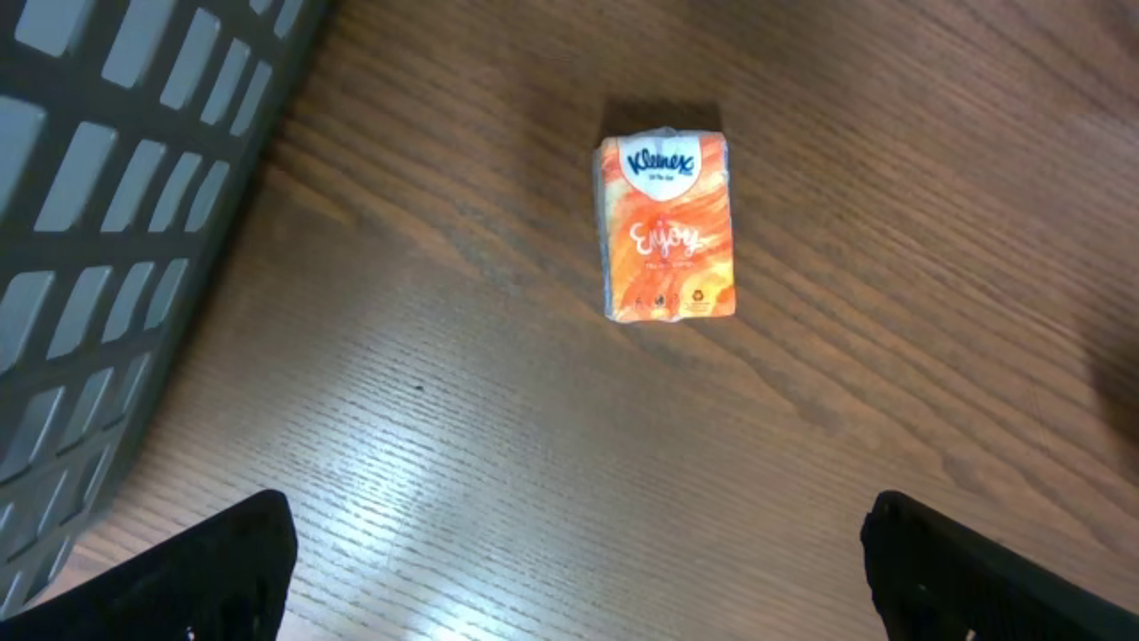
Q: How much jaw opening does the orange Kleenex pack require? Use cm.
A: Probably around 5.4 centimeters.
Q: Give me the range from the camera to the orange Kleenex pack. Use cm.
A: 22.9 centimeters, roughly.
